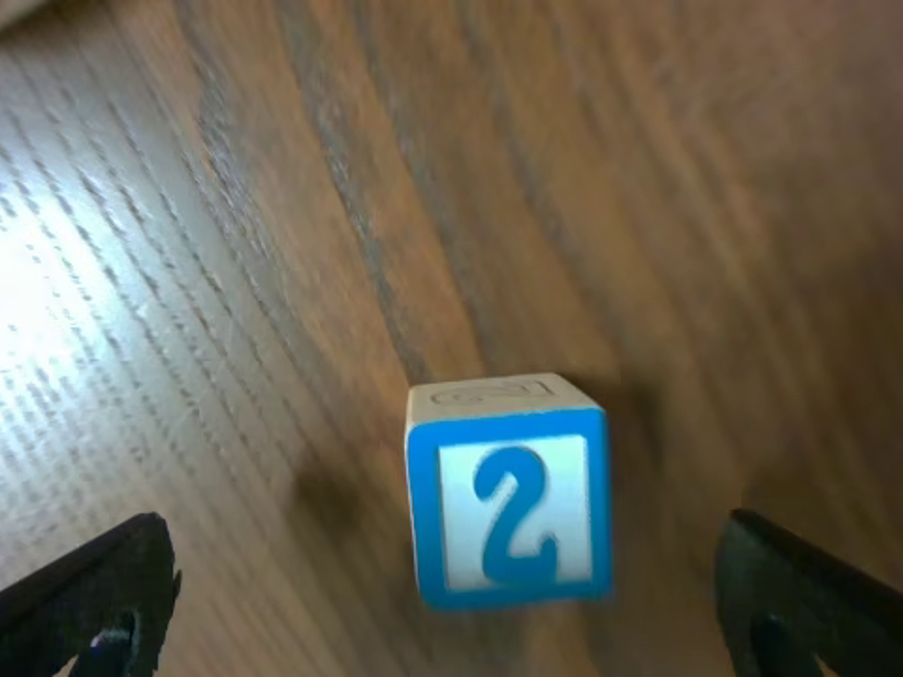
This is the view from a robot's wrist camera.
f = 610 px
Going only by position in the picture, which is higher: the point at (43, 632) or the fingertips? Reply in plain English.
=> The fingertips are higher in the picture.
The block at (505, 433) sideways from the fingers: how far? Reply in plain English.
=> To line the gripper up with the block at (505, 433), it needs to move 1.0 cm to the right.
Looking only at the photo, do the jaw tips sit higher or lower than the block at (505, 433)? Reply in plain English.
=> In the photo, the jaw tips appear lower than the block at (505, 433).
